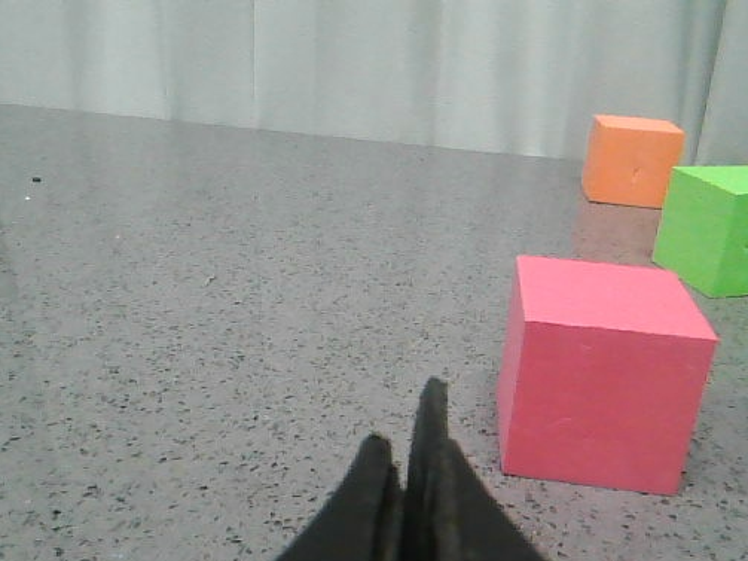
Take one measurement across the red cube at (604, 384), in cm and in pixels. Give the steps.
True size ≈ 8.3 cm
Endpoints: (592, 483), (620, 265)
Size in the image = √((620 - 592)² + (483 - 265)²) = 220 px
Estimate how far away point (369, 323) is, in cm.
35.6
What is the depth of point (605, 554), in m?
0.22
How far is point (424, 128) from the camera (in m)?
0.74
